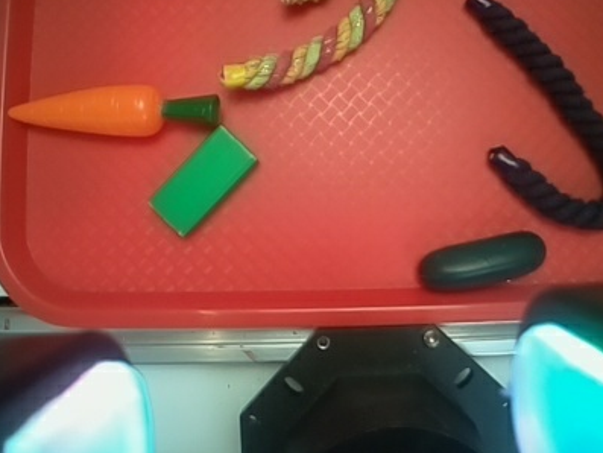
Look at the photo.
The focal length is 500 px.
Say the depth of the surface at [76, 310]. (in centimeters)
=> 28.3
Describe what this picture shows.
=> A gripper is positioned at the edge of a red tray holding a toy carrot, a green block, a dark green rounded object and pieces of rope.
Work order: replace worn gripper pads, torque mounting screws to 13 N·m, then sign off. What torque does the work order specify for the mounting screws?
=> The work order specifies a torque of 13 N·m.
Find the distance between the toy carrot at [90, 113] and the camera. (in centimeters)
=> 28.0
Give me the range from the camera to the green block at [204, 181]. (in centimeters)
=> 28.2
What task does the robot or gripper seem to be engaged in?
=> It seems to be getting ready to pick up or sort small objects on a tray.
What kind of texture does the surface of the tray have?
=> A woven, crisscross pattern
